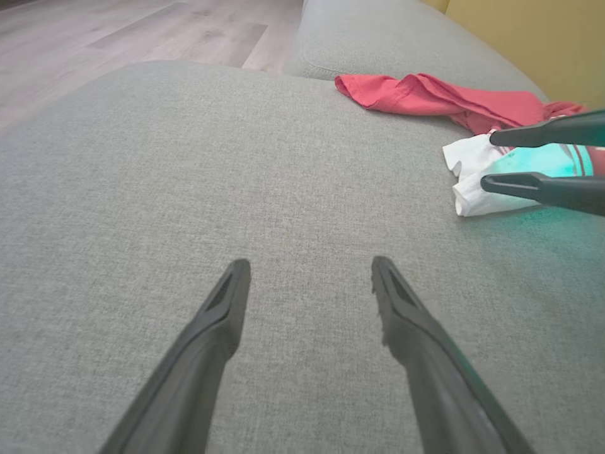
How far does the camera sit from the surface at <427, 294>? Approx. 17.3 cm.
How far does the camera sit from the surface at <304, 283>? Approx. 17.0 cm.
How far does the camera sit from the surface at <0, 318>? Approx. 14.4 cm.
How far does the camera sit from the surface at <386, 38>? Approx. 64.5 cm.
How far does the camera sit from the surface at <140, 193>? Approx. 20.6 cm.
